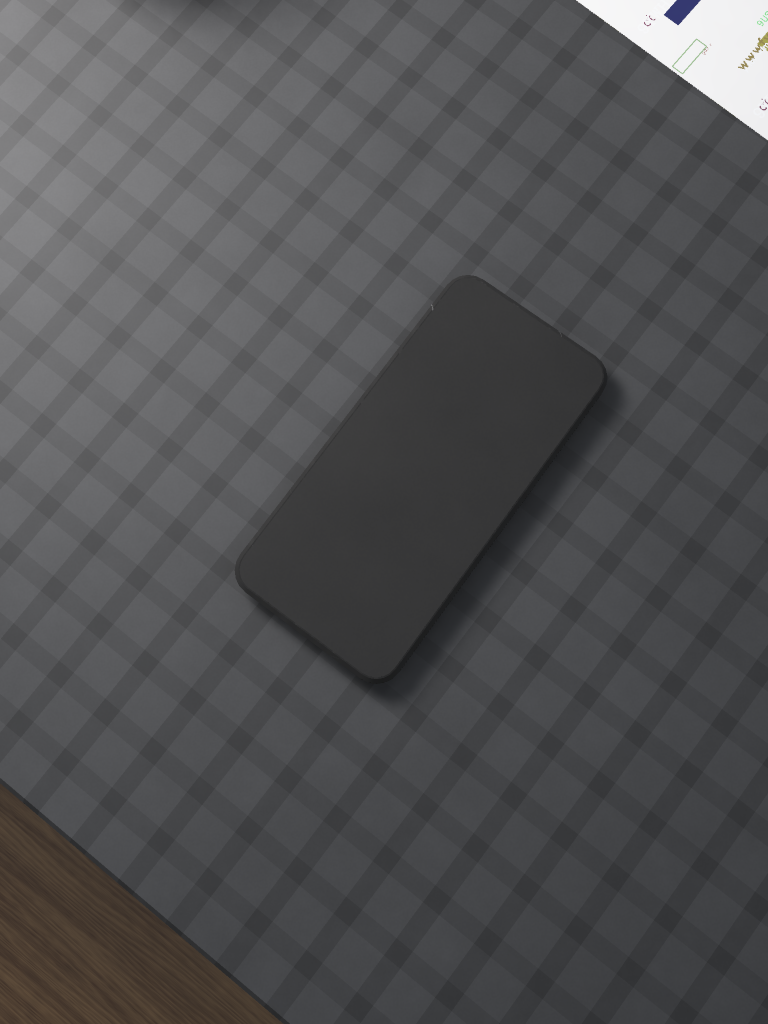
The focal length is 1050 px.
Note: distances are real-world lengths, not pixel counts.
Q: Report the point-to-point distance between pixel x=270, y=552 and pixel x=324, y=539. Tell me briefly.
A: The distance of pixel x=270, y=552 from pixel x=324, y=539 is about 0.02 meters.
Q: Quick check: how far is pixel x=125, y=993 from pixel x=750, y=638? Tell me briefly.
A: The distance of pixel x=125, y=993 from pixel x=750, y=638 is about 0.88 meters.
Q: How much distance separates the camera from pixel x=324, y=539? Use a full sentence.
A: In this image, the depth of pixel x=324, y=539 is roughly 0.37 meters.
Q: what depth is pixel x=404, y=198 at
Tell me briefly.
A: Pixel x=404, y=198 is at a depth of 0.41 meters.
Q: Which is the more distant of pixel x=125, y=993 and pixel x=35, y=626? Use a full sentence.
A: Of pixel x=125, y=993 and pixel x=35, y=626, the one farther from the camera is pixel x=125, y=993.
